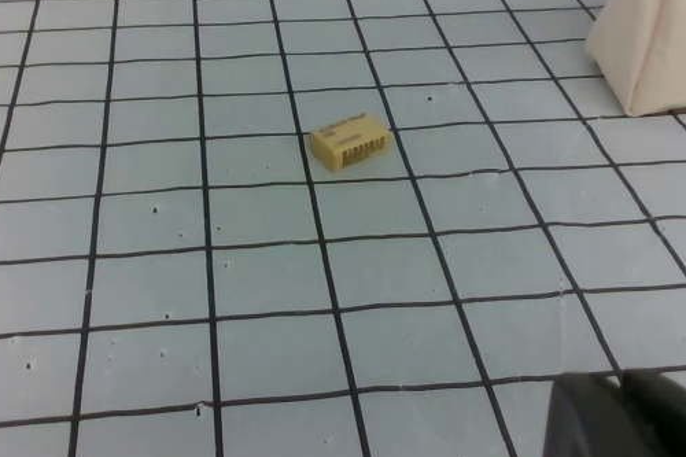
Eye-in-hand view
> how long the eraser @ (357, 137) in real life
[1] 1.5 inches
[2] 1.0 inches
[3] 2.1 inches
1
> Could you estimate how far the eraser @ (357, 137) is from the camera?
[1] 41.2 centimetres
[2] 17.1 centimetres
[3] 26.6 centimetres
1
